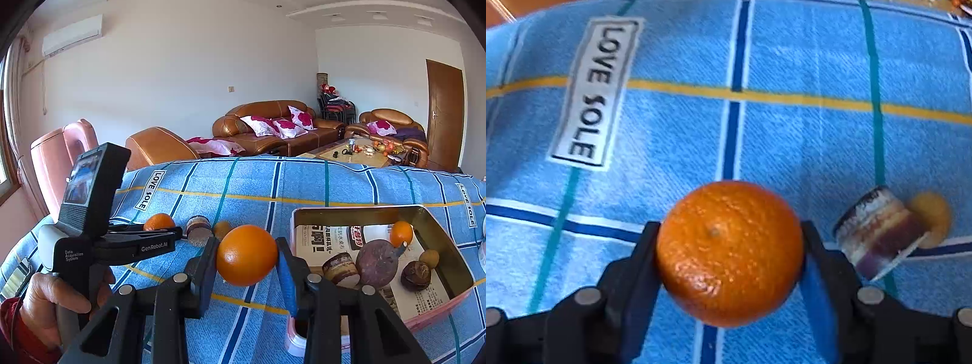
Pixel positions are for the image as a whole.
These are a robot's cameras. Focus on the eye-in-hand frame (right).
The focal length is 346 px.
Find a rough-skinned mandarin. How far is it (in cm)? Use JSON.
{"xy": [730, 254], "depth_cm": 9.0}
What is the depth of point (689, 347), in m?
0.116
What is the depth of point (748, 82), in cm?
18.4
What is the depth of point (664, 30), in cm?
19.4
